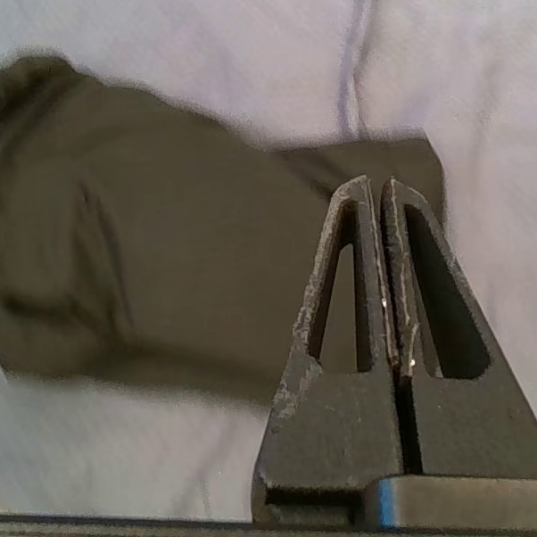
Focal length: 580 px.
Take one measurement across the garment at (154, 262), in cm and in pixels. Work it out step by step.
Real size ≈ 19.7 cm
Edges: (128, 381), (188, 110)
Size in pixels = √((188 − 128)² + (381 − 110)²) = 278 px
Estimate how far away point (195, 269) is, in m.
0.357
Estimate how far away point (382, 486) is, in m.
0.069
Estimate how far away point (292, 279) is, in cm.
35.3
